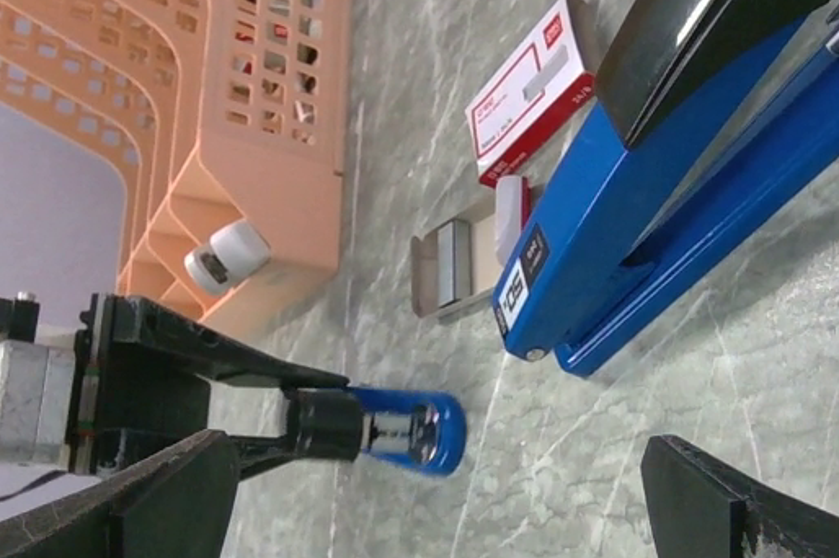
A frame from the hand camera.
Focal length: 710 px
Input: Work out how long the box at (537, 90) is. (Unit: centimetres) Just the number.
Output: 6.6
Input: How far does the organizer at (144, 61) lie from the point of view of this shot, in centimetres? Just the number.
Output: 55.4
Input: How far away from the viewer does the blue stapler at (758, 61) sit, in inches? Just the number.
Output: 5.8
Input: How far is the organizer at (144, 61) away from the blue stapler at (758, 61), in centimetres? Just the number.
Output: 54.3
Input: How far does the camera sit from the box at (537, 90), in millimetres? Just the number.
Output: 263
